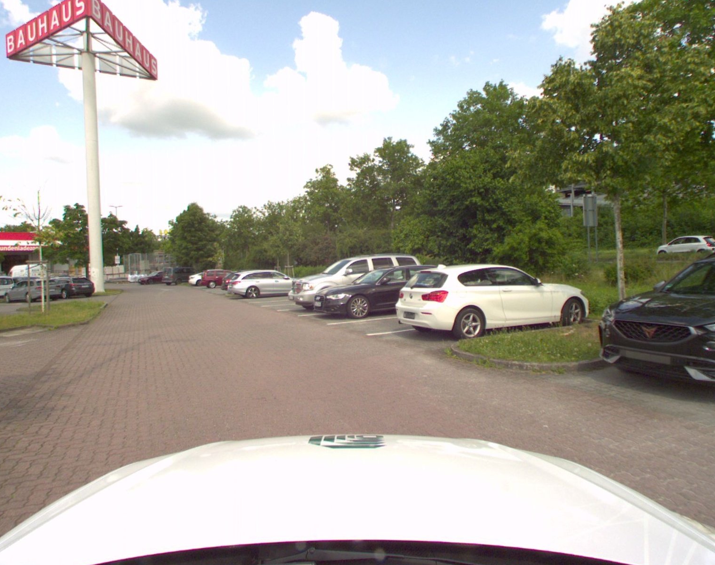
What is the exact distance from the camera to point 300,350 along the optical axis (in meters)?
8.53

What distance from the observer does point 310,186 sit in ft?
189

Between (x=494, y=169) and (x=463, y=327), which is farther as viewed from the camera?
(x=494, y=169)

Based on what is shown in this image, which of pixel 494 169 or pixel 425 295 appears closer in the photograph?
pixel 425 295

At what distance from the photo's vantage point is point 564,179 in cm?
791

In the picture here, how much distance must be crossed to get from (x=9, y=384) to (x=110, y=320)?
948 cm

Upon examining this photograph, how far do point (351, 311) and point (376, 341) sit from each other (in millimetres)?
3904

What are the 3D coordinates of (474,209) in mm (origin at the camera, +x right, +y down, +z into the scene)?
(5141, -3216, 20310)

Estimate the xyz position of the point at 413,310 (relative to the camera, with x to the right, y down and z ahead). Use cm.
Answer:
(107, 52, 901)

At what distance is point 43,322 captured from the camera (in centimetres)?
1397

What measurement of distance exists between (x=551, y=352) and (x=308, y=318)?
7.98 m

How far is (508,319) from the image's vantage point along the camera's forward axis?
30.3 ft

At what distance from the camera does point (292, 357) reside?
7.95 metres

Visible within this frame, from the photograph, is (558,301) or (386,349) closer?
(386,349)

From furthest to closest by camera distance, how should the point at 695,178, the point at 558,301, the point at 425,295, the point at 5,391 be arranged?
the point at 695,178 > the point at 558,301 > the point at 425,295 > the point at 5,391

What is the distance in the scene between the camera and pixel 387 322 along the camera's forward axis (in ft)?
39.8

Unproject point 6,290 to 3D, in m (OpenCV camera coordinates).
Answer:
(-24.91, 0.56, 31.60)

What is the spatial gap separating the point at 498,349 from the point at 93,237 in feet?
117

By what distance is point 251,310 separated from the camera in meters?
17.0

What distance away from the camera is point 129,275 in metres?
65.9

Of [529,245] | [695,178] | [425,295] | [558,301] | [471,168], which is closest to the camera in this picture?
[425,295]

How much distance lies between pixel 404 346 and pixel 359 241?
23957 mm

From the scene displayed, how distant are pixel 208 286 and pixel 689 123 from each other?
36397mm
